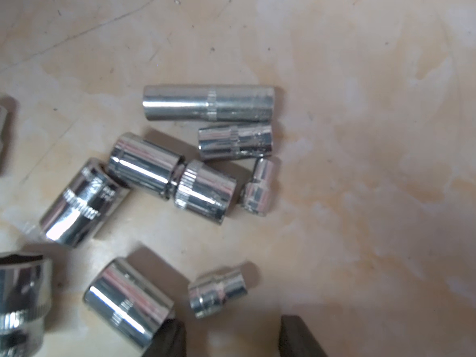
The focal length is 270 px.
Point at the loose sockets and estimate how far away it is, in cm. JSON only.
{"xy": [170, 177], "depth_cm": 9.2}
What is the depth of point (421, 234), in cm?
10.2
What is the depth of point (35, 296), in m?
0.089
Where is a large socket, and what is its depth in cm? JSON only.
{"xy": [2, 311], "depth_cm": 8.3}
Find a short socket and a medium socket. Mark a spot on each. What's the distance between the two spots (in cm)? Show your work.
Short socket: at (218, 290), depth ≈ 9.6 cm
Medium socket: at (132, 303), depth ≈ 9.1 cm
Difference in the image plane ≈ 2.9 cm
Depth difference = 9.6 - 9.1 = 0.5 cm
Total distance = √(difference in the image plane² + depth difference²) = √(2.9² + 0.5²) = 2.9 cm
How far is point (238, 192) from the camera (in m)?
0.104
